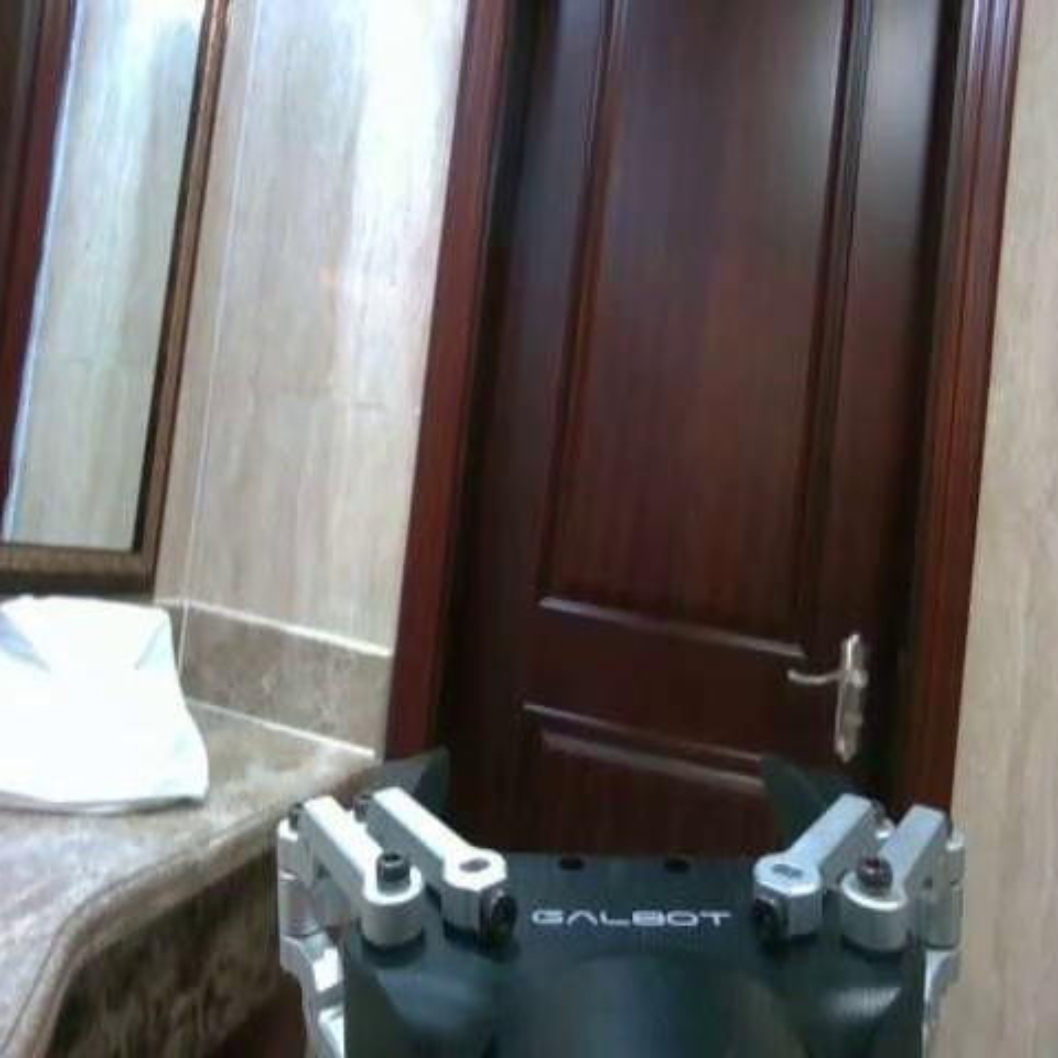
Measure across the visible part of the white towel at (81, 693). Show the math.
Real span ~ 21.9 cm
Opposite edges: (81, 600), (81, 810)
Span in the image = 810 - 600 = 210 px
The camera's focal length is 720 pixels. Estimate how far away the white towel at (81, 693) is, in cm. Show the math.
Distance = focal length * real span / span in the image = 720 * 21.9 / 210 = 75.1 cm
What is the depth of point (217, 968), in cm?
75.9
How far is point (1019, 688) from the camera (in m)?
0.947
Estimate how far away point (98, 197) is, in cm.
119.6
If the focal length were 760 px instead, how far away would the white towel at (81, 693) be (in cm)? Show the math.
Distance = focal length * real span / span in the image = 760 * 21.9 / 210 = 79.3 cm
